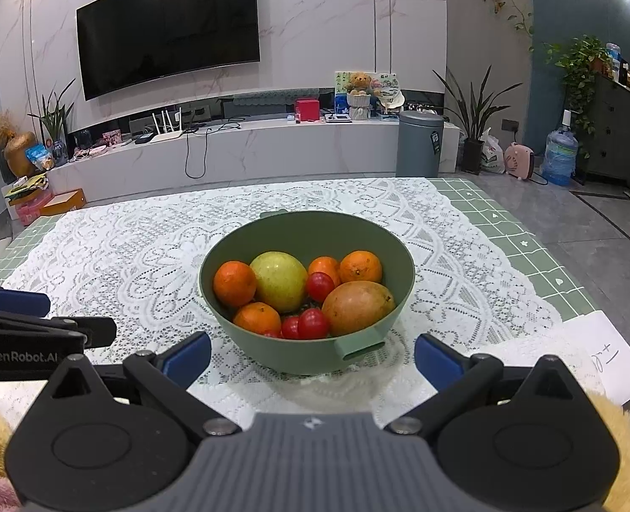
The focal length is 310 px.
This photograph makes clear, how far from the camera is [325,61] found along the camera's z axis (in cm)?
167.7

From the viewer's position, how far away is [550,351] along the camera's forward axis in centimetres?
27.1

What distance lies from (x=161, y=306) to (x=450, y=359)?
1.152ft

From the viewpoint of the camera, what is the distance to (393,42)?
1618 mm

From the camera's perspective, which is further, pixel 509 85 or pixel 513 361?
pixel 509 85

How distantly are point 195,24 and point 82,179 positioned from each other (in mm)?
1235

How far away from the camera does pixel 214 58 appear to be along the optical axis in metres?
1.522

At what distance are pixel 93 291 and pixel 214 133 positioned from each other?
4.879 ft

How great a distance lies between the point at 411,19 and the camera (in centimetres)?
152.4

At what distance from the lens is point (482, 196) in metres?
0.608

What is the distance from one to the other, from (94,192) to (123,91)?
70.3 centimetres

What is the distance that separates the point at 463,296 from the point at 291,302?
8.26 inches

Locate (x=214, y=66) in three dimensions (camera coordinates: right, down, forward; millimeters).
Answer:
(-586, -1119, 1554)

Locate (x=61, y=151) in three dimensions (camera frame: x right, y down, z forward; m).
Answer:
(-1.787, -0.744, 1.606)

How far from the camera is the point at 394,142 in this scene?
175.1 centimetres

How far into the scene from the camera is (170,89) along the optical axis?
5.428 feet

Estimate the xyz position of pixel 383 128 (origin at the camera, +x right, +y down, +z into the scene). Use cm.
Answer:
(39.4, -73.9, 169.7)

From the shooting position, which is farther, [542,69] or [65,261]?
[542,69]

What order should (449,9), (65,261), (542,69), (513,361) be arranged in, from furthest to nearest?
(542,69)
(449,9)
(65,261)
(513,361)

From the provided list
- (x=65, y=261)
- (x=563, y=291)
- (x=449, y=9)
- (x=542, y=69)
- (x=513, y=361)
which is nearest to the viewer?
(x=513, y=361)

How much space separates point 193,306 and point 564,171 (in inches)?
99.75

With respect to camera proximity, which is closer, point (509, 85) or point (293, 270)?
point (293, 270)

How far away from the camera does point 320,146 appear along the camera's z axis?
5.713 feet
